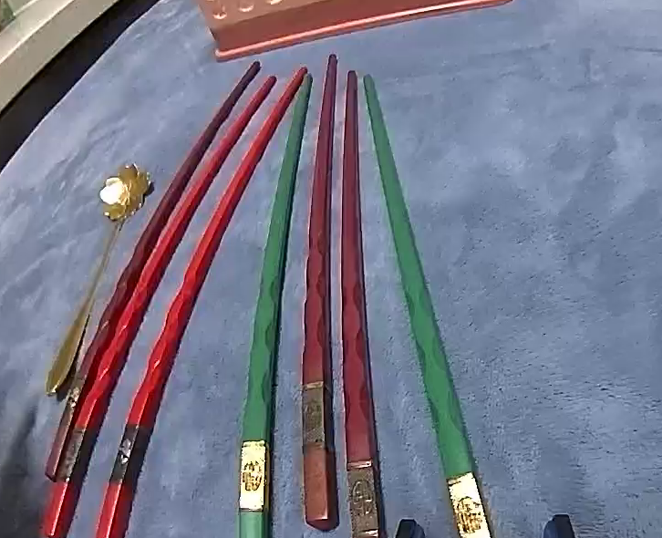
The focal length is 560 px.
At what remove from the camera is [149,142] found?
0.31 m

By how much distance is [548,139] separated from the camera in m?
0.20

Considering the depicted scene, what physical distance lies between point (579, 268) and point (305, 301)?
8.5cm

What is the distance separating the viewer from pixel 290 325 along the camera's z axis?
0.18m

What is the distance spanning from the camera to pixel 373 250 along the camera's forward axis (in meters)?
0.19

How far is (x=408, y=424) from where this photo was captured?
5.65 inches

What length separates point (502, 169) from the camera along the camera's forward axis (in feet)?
0.64

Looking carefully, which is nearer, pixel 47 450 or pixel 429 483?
pixel 429 483

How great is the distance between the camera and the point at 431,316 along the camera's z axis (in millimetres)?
161

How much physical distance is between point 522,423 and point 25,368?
0.700ft

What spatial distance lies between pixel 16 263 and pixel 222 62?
17.4 centimetres

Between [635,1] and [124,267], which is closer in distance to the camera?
[124,267]

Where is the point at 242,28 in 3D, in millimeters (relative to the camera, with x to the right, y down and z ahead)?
(-63, -152, 334)

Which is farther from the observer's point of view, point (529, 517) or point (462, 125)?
point (462, 125)

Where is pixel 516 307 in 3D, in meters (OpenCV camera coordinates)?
(0.053, 0.010, 0.155)

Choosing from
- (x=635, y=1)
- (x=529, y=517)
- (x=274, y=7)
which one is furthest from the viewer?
(x=274, y=7)

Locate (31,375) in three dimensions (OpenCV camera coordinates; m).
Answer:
(-0.136, 0.037, 0.224)

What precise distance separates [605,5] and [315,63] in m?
0.16

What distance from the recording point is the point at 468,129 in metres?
0.22

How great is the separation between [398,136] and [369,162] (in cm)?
1.8

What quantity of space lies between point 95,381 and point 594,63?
0.799 ft

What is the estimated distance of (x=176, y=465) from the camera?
163 mm

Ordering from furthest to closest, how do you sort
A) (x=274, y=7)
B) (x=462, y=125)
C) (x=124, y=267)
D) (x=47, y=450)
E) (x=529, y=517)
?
(x=274, y=7), (x=124, y=267), (x=462, y=125), (x=47, y=450), (x=529, y=517)
